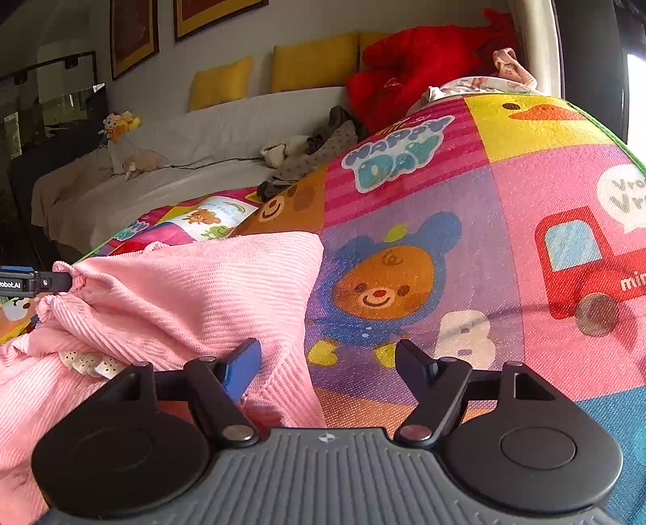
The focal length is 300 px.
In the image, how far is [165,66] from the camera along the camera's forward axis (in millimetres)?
1321

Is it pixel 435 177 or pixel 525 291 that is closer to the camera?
pixel 525 291

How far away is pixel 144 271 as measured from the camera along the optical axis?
16.5cm

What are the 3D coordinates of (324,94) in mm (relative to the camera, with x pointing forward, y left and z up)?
(936, 12, 631)

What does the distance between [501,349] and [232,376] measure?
0.132 metres

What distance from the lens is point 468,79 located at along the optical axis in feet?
1.583

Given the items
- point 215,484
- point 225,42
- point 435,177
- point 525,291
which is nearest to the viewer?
point 215,484

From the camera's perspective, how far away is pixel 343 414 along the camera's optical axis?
0.146m

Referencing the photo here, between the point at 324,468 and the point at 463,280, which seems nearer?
the point at 324,468

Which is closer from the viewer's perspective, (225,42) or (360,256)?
(360,256)

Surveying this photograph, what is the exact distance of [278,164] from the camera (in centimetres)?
87.8

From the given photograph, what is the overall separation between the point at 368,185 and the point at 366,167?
27mm

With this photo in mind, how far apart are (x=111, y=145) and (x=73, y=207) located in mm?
814

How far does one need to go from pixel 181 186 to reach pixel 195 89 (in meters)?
0.806

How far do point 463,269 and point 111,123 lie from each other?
2306 millimetres

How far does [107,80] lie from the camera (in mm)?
1549

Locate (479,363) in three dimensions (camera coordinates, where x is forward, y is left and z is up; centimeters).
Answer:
(13.9, -8.0, -4.7)

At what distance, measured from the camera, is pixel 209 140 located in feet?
3.929

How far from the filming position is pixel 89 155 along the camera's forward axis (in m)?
1.496

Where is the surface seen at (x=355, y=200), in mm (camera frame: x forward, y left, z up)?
(319, -31, 78)

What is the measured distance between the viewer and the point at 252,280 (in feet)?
0.536

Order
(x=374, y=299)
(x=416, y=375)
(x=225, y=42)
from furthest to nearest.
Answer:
1. (x=225, y=42)
2. (x=374, y=299)
3. (x=416, y=375)

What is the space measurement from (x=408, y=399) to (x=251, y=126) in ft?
3.911
